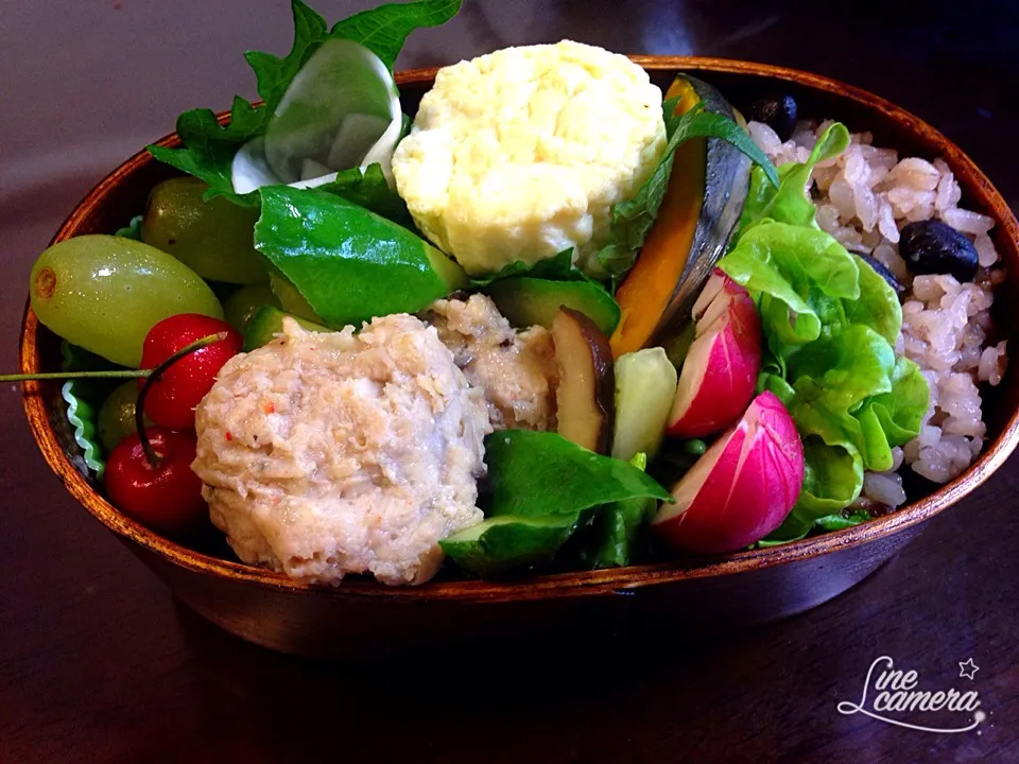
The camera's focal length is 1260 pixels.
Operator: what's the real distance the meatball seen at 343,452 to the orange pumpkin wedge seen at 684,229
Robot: around 7.7 centimeters
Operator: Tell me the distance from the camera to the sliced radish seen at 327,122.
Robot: around 24.9 centimeters
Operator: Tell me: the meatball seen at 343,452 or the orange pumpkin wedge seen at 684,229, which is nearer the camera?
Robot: the meatball
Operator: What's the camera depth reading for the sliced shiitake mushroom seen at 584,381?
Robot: around 21.0 centimeters
